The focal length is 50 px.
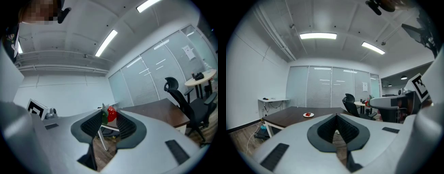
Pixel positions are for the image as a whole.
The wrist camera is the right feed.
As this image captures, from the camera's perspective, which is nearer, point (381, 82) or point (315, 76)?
point (315, 76)

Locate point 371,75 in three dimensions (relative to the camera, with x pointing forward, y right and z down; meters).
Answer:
(2.655, 2.125, -0.704)

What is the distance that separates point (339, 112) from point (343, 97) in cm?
134.6

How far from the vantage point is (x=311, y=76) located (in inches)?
82.03

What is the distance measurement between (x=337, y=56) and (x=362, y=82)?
181.2 cm

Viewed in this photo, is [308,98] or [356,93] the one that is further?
[356,93]

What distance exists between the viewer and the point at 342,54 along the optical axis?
2.47 metres

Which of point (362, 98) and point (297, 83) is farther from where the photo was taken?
point (362, 98)

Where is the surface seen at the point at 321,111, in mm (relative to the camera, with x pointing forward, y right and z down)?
(875, -269, 448)

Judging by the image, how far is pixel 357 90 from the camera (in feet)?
7.66

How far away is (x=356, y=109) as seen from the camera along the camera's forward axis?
79.8cm

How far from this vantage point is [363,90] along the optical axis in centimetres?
240.0

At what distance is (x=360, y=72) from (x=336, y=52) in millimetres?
1677

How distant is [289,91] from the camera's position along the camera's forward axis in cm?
184.3

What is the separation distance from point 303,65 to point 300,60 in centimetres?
40.1

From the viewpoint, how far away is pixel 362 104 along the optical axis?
1663 mm

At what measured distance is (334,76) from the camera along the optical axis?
7.368ft
